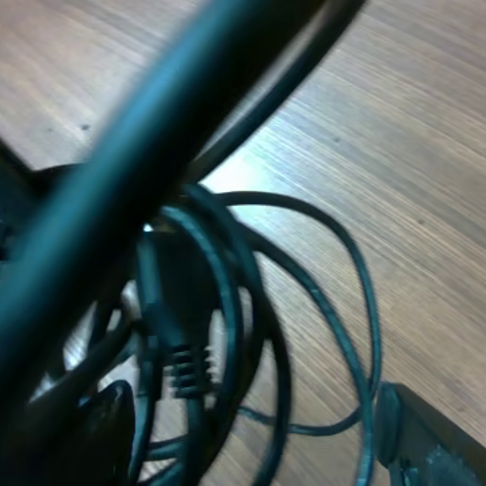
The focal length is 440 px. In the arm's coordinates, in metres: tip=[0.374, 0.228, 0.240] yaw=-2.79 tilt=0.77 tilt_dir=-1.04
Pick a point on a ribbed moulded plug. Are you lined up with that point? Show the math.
Ribbed moulded plug: pixel (187, 359)
Going straight down, the gripper lands at: (319, 396)
Offset right in the picture ≈ -0.019 m
Offset up in the picture ≈ 0.010 m
Picture right, in the arm's axes = (cos(yaw), sin(yaw)) = (cos(-2.79), sin(-2.79)) = (-0.939, -0.344)
Picture up, in the arm's axes = (-sin(yaw), cos(yaw)) = (0.344, -0.939)
Move = offset right × picture right + offset up × picture up = -0.019 × (-0.939, -0.344) + 0.010 × (0.344, -0.939) = (0.021, -0.003) m
Target = tip + move = (0.374, 0.228) + (0.021, -0.003) = (0.395, 0.225) m
Distance to move = √(0.021² + (-0.003)²) = 0.021 m
Lined up (within 0.02 m)? 0.021 ≥ 0.02, so no
